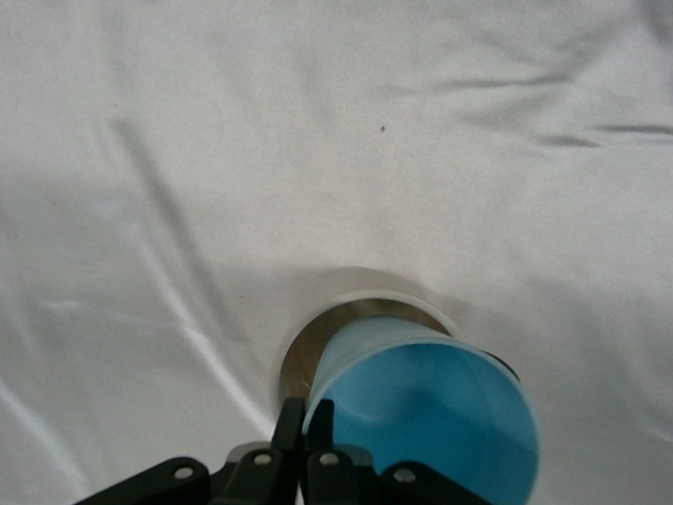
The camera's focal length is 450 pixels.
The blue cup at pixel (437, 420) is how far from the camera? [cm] ~20.7cm
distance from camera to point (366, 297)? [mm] ~272mm
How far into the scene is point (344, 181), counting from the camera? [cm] ~27.2cm
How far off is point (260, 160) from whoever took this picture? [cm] ~27.1cm
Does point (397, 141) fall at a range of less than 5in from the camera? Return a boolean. false
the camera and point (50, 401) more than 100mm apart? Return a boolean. true
